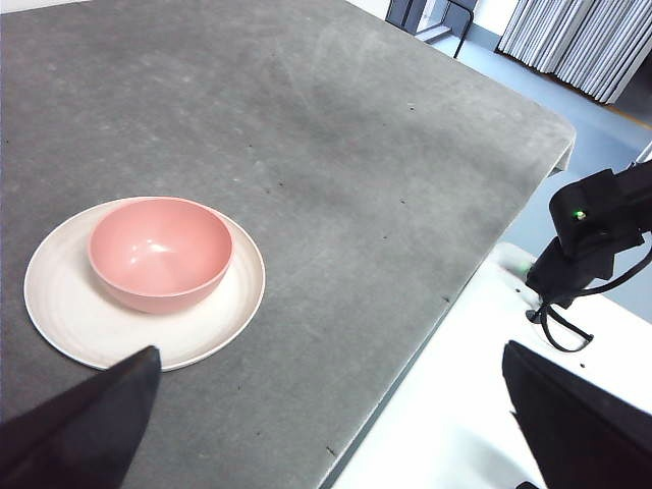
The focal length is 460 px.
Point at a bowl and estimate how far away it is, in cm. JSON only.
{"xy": [159, 250], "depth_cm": 47.0}
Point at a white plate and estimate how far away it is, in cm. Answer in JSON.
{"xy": [79, 320], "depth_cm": 40.1}
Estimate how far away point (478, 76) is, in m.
0.99
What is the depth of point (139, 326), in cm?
41.3
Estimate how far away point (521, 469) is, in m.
0.40
